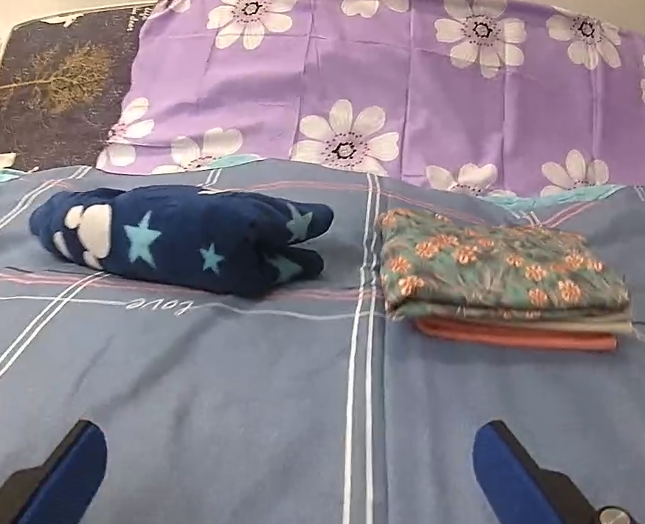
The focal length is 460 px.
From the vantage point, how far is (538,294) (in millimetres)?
344

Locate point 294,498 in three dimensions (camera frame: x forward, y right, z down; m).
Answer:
(0.239, -0.015, 0.137)

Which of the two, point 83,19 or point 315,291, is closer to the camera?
point 315,291

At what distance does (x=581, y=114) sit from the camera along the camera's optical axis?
0.989m

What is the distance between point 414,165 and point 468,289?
2.319 feet

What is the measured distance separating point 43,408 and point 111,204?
0.262 meters

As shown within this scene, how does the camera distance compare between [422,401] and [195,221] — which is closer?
[422,401]

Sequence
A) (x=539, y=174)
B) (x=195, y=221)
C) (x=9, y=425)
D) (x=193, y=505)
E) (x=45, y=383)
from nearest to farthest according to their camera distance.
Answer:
(x=193, y=505), (x=9, y=425), (x=45, y=383), (x=195, y=221), (x=539, y=174)

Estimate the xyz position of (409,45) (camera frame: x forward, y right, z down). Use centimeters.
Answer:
(102.3, 22.1, -53.7)

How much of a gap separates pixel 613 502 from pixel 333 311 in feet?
0.942

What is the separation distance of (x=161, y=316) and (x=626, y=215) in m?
0.740

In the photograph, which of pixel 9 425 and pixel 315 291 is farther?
pixel 315 291

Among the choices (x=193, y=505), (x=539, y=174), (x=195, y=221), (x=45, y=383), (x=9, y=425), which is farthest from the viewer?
(x=539, y=174)

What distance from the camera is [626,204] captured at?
69.4 cm

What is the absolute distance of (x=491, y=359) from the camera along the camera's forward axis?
34.9cm

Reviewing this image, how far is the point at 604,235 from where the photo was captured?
2.111 ft

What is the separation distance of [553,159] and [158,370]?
3.352ft

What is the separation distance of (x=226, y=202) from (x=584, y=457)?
0.374 metres

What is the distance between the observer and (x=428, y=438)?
28.0 centimetres

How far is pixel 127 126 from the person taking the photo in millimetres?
1059

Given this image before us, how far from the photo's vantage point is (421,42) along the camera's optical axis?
40.19 inches

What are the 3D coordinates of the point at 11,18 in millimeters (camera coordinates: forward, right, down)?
(1166, -1076, -902)

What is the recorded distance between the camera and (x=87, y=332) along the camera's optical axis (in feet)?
1.213
